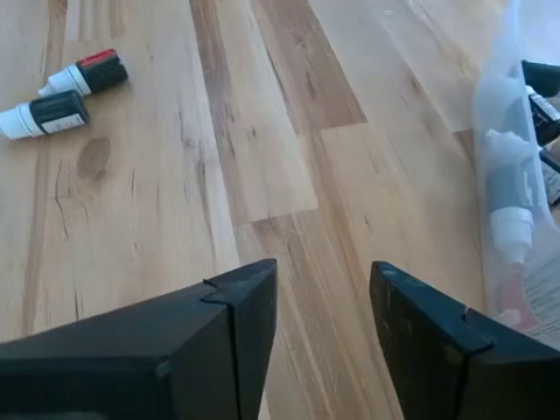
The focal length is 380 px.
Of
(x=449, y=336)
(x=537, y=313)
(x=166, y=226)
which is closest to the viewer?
(x=449, y=336)

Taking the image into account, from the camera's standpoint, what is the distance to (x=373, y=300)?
0.334 feet

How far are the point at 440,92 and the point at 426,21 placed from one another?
3.01 inches

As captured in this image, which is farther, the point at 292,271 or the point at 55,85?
the point at 55,85

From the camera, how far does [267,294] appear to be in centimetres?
8.9

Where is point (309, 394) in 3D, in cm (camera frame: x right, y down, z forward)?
(1.1, 7.0, 14.2)

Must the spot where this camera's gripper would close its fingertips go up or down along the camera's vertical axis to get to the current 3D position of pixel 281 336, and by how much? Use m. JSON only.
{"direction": "down", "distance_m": 0.032}

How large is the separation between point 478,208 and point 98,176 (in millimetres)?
193

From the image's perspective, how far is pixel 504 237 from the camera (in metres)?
0.157

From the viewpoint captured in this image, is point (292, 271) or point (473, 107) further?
point (473, 107)

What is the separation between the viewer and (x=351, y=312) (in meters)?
0.158

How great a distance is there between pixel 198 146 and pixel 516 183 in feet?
0.509

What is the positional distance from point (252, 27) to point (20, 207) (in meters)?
0.183

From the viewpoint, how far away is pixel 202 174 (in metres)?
0.198

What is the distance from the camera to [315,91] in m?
0.230

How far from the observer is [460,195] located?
0.618 feet

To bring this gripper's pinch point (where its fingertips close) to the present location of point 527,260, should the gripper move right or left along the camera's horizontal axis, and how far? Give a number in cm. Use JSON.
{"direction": "right", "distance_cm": 8.1}

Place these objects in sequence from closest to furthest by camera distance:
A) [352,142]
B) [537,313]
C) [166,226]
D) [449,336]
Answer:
1. [449,336]
2. [537,313]
3. [166,226]
4. [352,142]

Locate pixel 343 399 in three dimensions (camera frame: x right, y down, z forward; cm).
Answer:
(2.4, 7.1, 14.1)

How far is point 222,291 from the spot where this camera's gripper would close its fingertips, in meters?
0.043

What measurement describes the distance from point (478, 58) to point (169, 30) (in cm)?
21.0

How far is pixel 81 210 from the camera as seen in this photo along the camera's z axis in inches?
7.38

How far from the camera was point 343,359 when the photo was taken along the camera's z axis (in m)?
0.148

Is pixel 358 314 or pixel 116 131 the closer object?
pixel 358 314

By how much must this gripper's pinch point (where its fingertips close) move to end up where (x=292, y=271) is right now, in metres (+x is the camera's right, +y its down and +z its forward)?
(-0.009, 0.008, 0.060)

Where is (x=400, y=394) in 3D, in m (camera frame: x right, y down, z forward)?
(0.027, 0.042, 0.084)
